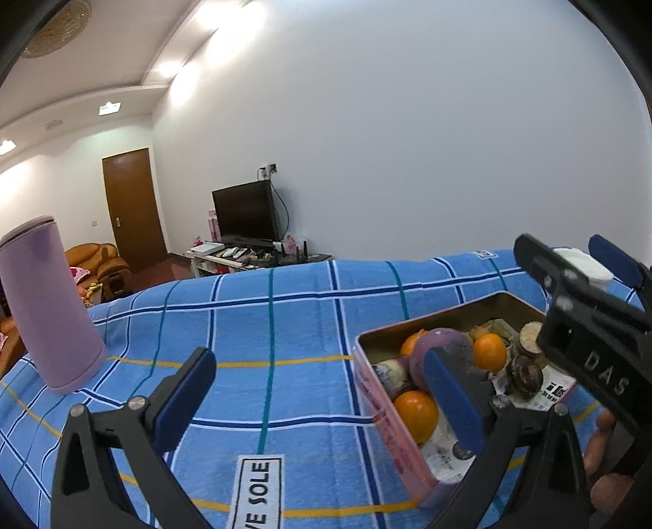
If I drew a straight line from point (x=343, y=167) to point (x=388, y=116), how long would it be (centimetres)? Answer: roughly 40.7 centimetres
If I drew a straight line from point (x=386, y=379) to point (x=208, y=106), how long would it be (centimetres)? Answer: roughly 276.0 centimetres
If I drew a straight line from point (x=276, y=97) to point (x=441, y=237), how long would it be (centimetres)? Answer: roughly 143.6 centimetres
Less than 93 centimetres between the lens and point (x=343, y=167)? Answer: No.
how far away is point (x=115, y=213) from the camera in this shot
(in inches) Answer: Around 117.7 inches.
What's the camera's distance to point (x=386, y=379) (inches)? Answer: 6.8 inches from the camera.
